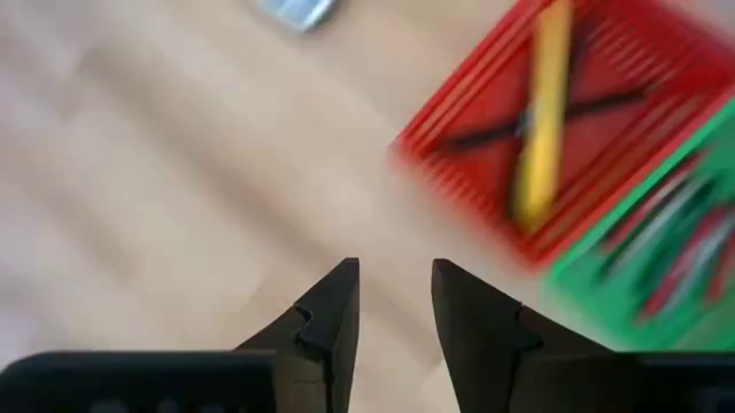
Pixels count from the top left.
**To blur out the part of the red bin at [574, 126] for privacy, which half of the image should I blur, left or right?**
right

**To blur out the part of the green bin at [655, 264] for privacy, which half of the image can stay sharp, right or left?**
left

